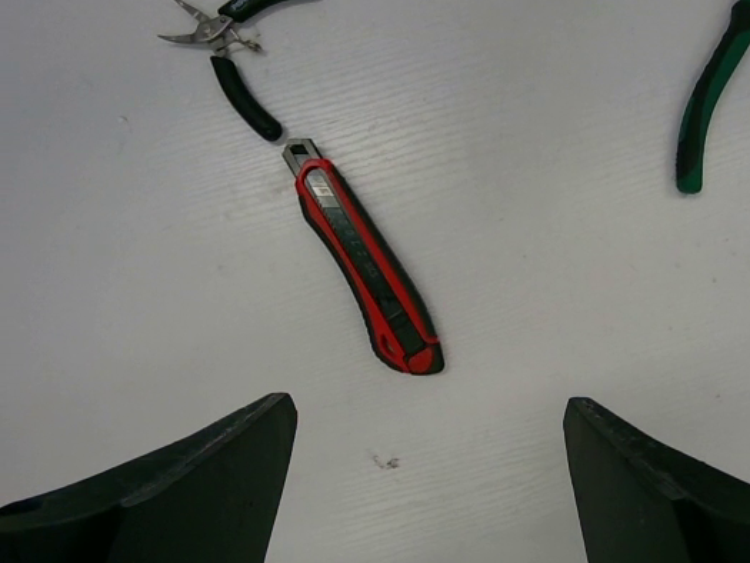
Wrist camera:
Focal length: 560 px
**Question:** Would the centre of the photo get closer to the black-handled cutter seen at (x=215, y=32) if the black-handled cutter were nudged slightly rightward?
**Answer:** yes

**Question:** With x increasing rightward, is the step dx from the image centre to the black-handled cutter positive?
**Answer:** no

